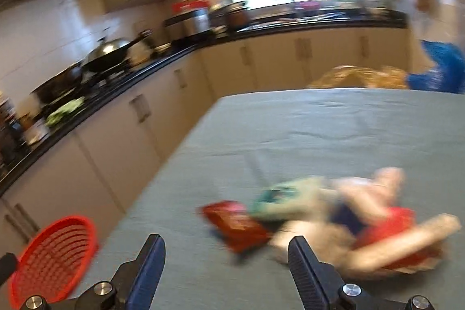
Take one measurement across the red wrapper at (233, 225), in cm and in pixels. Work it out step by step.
Real span ≈ 3.8 cm
Endpoints: (222, 238), (246, 212)
Apparent span = √((246 − 222)² + (238 − 212)²) = 35 px
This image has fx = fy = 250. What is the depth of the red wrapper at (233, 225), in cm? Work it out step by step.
Depth = focal length × real span ÷ apparent span = 250 × 3.8 ÷ 35 = 27.1 cm
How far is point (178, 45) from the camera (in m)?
1.63
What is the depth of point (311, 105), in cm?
48.8
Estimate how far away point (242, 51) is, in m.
1.53
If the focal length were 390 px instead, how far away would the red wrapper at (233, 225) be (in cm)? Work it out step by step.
Depth = focal length × real span ÷ apparent span = 390 × 3.8 ÷ 35 = 42.3 cm
